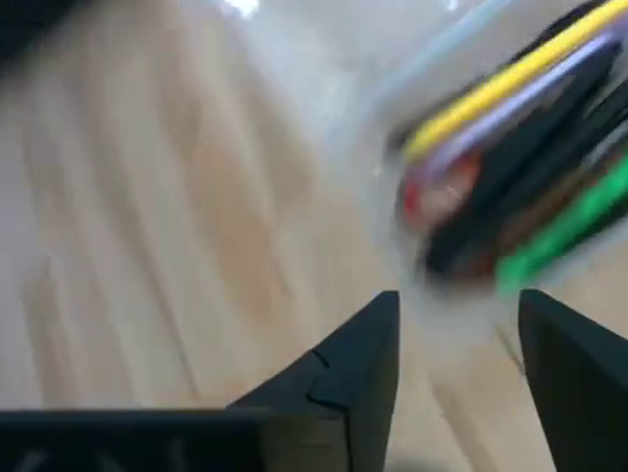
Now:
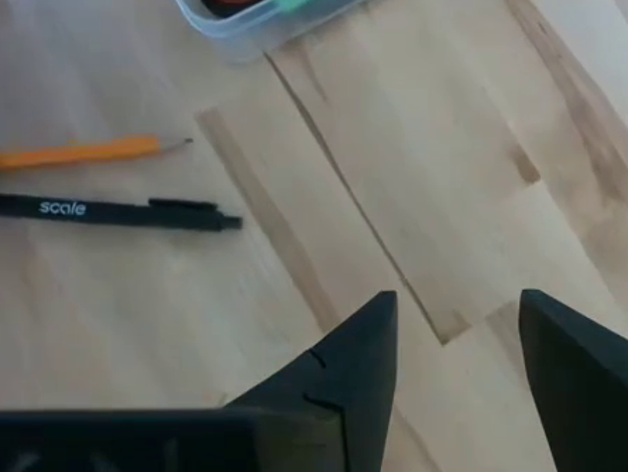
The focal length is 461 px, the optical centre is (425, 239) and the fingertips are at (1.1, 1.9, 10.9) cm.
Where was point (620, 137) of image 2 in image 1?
out of view
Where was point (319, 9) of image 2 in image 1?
[544, 274]
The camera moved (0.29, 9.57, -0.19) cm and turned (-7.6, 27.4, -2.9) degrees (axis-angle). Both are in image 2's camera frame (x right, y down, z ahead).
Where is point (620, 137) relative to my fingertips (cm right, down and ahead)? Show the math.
In image 1: out of view, so can't triangulate
Estimated depth ~ 24.5 cm
Right of the camera = (x - centre x) * depth / focal length = (620 - 425) * 24.5 / 461 = 10.4 cm
Down from the camera = (y - centre y) * depth / focal length = (137 - 239) * 24.5 / 461 = -5.4 cm
Offset = (right, down, depth) - fingertips = (10.4, -5.4, 24.5) - (1.1, 1.9, 10.9) = (9.3, -7.3, 13.6) cm
Would the fingertips close on that exact spot? no
